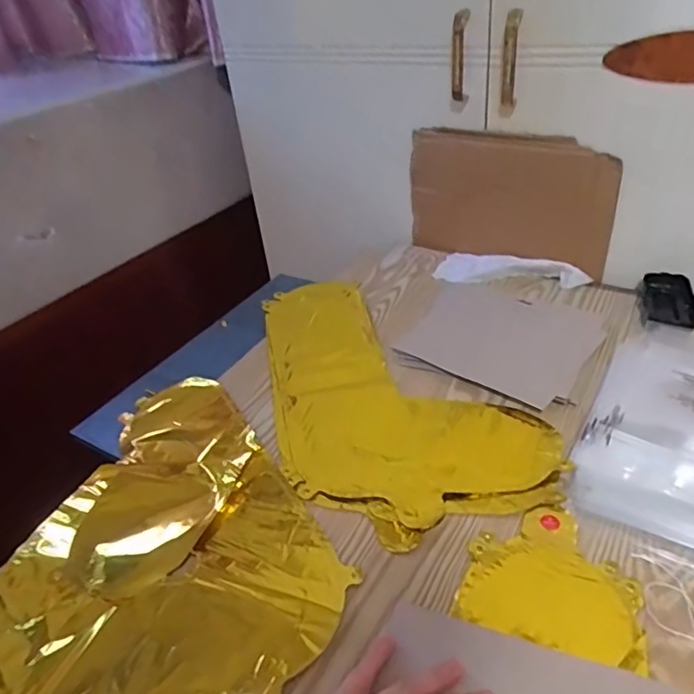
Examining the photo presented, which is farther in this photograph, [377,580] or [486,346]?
[486,346]

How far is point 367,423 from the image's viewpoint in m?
0.585

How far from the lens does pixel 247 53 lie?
3.490ft

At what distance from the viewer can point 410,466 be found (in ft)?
1.723

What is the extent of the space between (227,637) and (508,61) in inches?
26.58

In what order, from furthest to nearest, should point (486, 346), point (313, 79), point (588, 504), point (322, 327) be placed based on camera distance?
point (313, 79), point (322, 327), point (486, 346), point (588, 504)

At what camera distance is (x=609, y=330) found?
66.5 cm

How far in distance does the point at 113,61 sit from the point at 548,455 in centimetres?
127.0

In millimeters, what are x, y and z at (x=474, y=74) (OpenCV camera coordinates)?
(165, -352, 724)

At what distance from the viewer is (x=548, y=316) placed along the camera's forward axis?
695mm

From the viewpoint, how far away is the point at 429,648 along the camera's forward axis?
38.9 cm

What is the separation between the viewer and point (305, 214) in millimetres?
1261

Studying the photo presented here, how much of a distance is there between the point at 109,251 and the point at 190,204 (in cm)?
24.6

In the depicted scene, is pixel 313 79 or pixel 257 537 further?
pixel 313 79

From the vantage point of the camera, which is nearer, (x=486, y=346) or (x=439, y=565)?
(x=439, y=565)

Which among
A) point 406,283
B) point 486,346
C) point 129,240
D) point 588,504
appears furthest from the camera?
point 129,240

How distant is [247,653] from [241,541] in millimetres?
99

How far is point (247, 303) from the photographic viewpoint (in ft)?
2.746

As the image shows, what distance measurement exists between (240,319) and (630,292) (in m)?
0.537

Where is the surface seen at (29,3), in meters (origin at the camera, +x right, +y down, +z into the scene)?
(-0.902, -0.978, 1.592)

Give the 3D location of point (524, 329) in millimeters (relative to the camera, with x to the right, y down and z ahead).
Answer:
(214, -21, 674)

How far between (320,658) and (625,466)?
304 millimetres

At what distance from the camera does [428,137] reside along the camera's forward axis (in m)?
0.789
